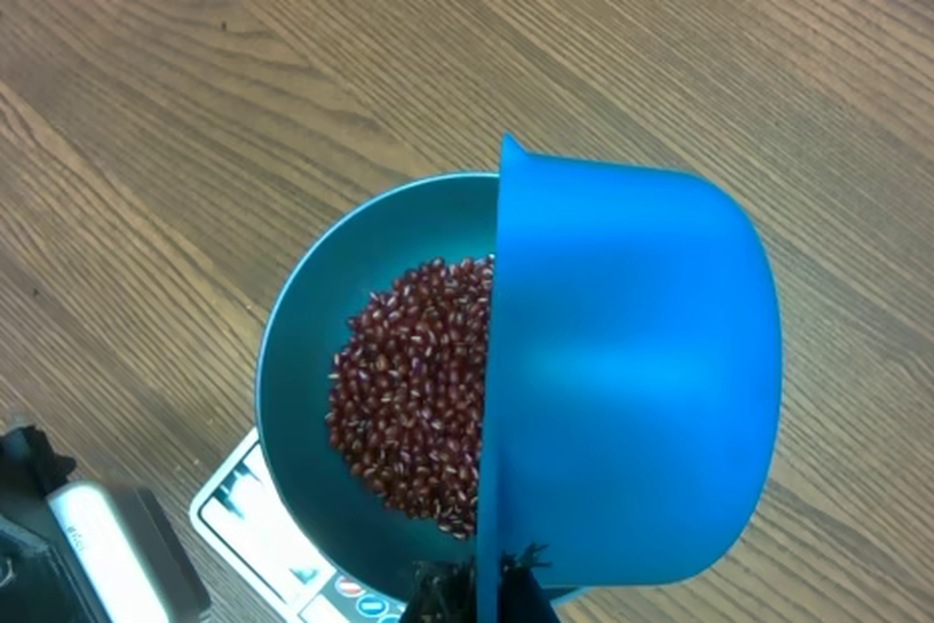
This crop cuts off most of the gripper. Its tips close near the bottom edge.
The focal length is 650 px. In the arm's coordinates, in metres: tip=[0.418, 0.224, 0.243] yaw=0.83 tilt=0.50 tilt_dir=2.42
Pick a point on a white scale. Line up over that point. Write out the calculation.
White scale: at (329, 607)
Going straight down, the gripper lands at: (503, 460)
Gap right in the picture: about -0.087 m
Gap up in the picture: about -0.073 m
Picture right, in the arm's axes = (cos(yaw), sin(yaw)) = (cos(0.83), sin(0.83)) = (0.675, 0.738)
Picture up, in the arm's axes = (-sin(yaw), cos(yaw)) = (-0.738, 0.675)
Move = gap right * picture right + gap up * picture up = -0.087 * (0.675, 0.738) + (-0.073) * (-0.738, 0.675) = (-0.005, -0.113) m
Goal = tip + move = (0.418, 0.224) + (-0.005, -0.113) = (0.413, 0.111) m
Length of the move = sqrt((-0.005)^2 + (-0.113)^2) = 0.113 m
Lined up to begin with (within 0.02 m)? 0.113 >= 0.02, so no
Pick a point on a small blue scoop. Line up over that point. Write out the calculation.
Small blue scoop: at (632, 397)
Going straight down, the gripper lands at: (503, 460)
Gap right in the picture: about 0.020 m
Gap up in the picture: about 0.030 m
Picture right, in the arm's axes = (cos(yaw), sin(yaw)) = (cos(0.83), sin(0.83)) = (0.675, 0.738)
Picture up, in the arm's axes = (-sin(yaw), cos(yaw)) = (-0.738, 0.675)
Move = gap right * picture right + gap up * picture up = 0.020 * (0.675, 0.738) + 0.030 * (-0.738, 0.675) = (-0.009, 0.035) m
Goal = tip + move = (0.418, 0.224) + (-0.009, 0.035) = (0.409, 0.259) m
Length of the move = sqrt((-0.009)^2 + 0.035^2) = 0.036 m
Lined up to begin with (within 0.02 m)? 0.036 >= 0.02, so no
